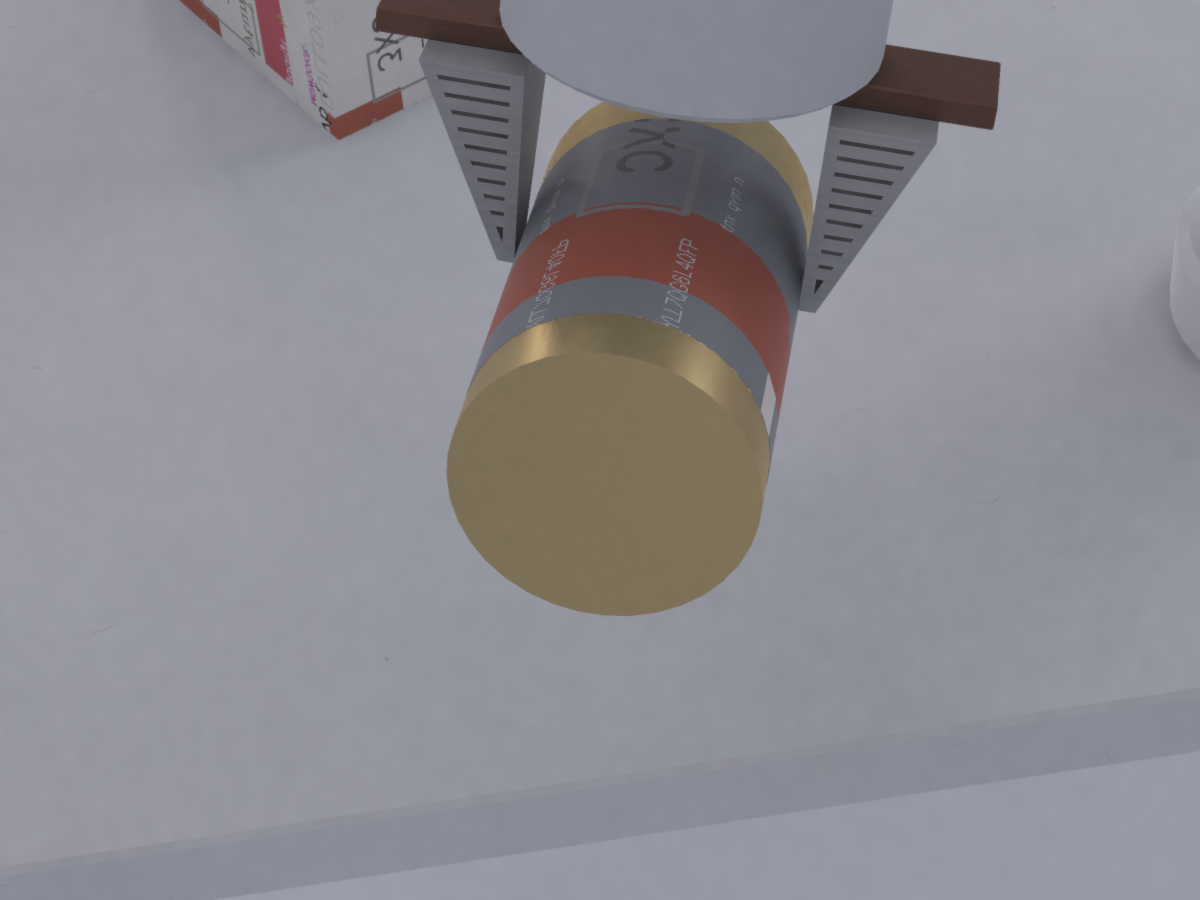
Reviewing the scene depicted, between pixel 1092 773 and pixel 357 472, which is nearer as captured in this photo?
pixel 357 472

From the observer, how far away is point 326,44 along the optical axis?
1.01 m

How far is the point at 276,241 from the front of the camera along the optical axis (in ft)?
3.28

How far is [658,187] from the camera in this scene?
596 mm

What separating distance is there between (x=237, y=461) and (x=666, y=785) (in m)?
0.20

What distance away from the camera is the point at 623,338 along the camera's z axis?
54.5 cm

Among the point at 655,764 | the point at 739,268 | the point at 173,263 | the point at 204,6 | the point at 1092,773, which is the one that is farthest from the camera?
the point at 1092,773

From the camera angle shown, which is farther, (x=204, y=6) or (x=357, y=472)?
(x=204, y=6)

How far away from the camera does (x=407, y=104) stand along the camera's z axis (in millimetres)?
1052

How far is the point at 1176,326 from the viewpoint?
0.93 metres

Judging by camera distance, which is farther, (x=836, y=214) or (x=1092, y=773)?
(x=1092, y=773)

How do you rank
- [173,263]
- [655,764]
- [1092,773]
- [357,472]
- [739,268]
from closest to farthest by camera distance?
1. [739,268]
2. [655,764]
3. [357,472]
4. [173,263]
5. [1092,773]

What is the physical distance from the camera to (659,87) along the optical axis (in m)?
0.55

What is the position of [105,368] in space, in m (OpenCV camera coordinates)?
(-0.172, -0.028, 0.957)

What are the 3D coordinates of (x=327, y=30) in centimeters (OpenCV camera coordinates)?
(-10.0, -15.4, 100.6)

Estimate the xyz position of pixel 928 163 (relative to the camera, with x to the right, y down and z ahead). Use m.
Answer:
(0.121, -0.105, 1.010)

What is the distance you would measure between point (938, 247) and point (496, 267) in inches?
6.20

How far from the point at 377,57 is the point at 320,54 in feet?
0.08

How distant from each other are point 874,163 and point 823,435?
13.13 inches

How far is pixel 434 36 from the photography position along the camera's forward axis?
0.59 m

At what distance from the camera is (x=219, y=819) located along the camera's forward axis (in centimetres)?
81.2

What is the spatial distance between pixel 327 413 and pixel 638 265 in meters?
0.38
